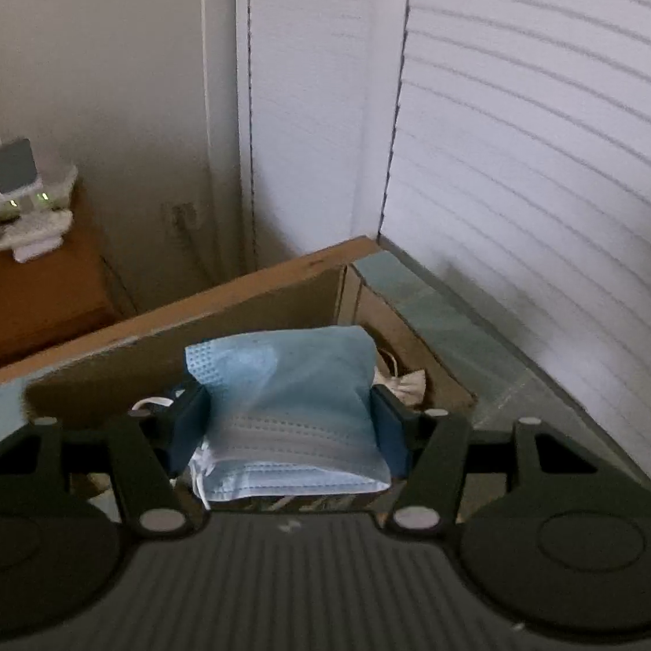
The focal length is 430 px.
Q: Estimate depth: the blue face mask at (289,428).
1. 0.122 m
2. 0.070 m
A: 1. 0.122 m
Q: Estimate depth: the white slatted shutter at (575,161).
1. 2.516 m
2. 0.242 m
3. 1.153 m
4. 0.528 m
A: 2. 0.242 m
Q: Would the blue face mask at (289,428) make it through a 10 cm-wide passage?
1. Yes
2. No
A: 1. Yes
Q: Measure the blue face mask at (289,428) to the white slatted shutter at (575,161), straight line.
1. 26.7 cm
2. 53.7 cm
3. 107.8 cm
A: 1. 26.7 cm
